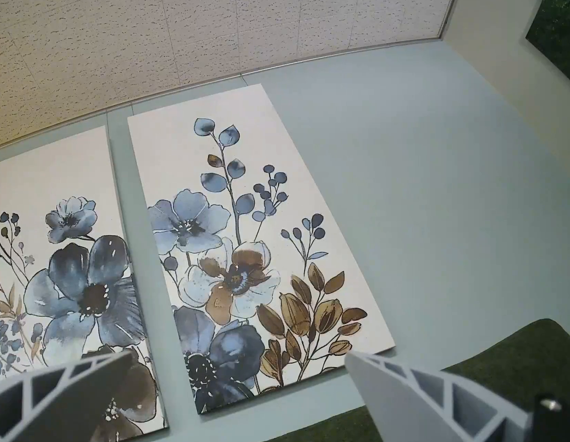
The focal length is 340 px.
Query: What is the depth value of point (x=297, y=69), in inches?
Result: 66.4 inches.
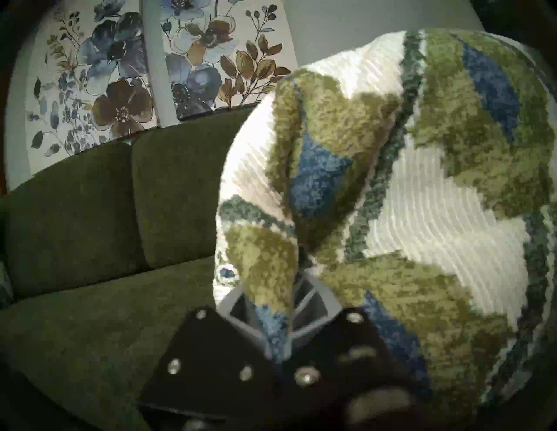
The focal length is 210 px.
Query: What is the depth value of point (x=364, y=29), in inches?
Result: 39.4 inches.
